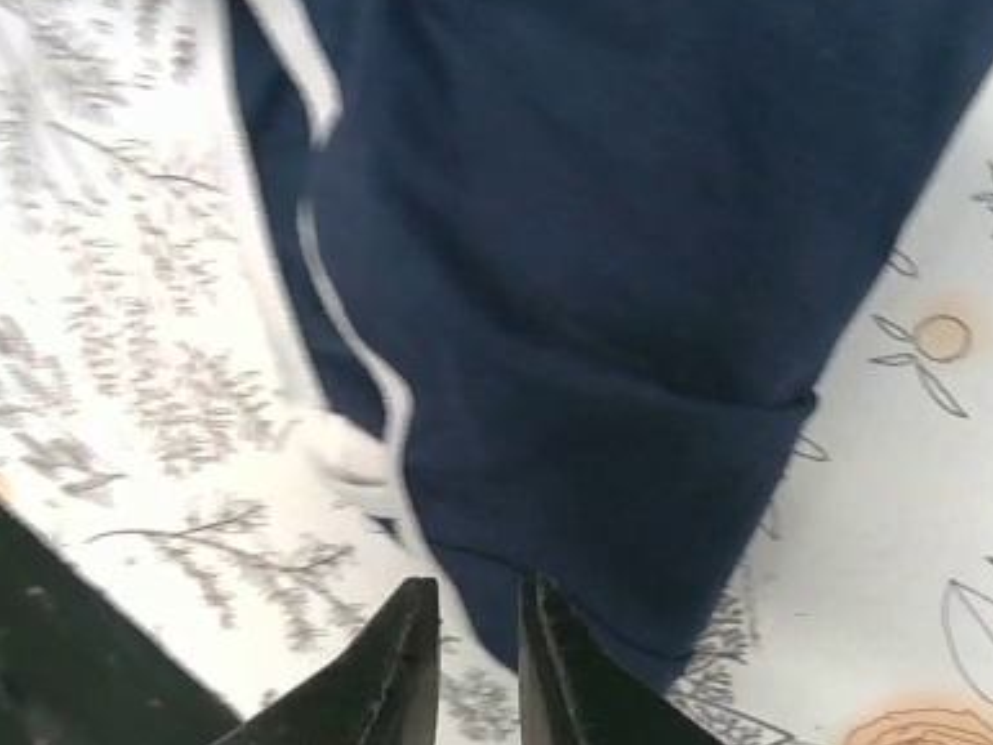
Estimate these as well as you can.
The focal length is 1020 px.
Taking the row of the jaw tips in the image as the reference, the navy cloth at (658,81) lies above it.
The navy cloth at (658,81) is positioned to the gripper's right.
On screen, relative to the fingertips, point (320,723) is lower.
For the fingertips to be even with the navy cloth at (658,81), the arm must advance 7 centimetres.
